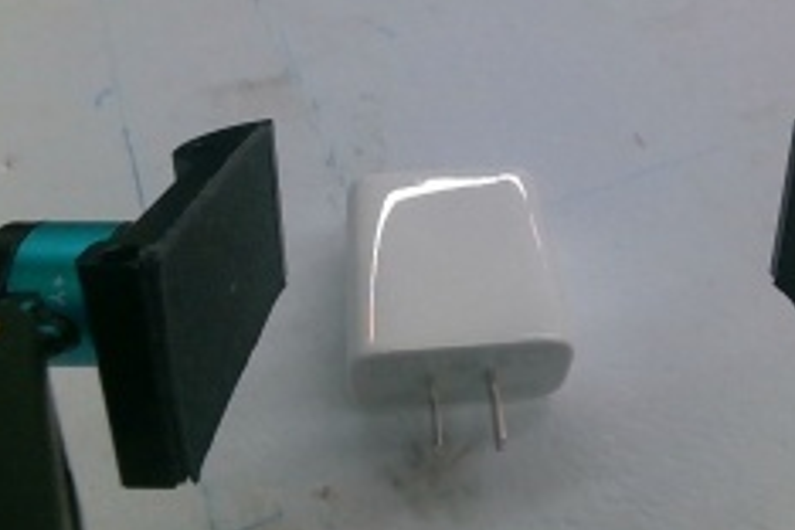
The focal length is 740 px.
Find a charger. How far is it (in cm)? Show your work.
Location: (460, 290)
Endpoints: (460, 178), (460, 402)
Span in pixels = 402 − 178 = 224 px
Physical span ≈ 5.3 cm
Distance from the camera = focal length × physical span / span in pixels = 740 × 5.3 / 224 = 17.5 cm
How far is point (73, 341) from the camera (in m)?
0.076
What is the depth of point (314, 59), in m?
0.250
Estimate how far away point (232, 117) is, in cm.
23.0
